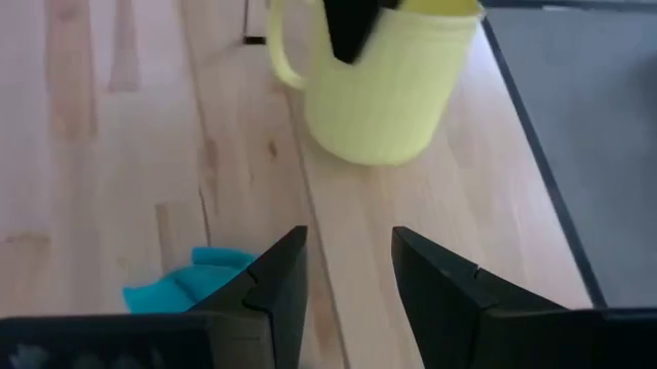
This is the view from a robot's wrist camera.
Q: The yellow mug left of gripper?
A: No
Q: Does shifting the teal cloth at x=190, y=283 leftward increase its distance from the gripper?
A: Yes
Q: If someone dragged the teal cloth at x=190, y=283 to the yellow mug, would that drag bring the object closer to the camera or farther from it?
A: Closer
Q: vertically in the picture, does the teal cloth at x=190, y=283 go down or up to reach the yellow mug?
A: Up
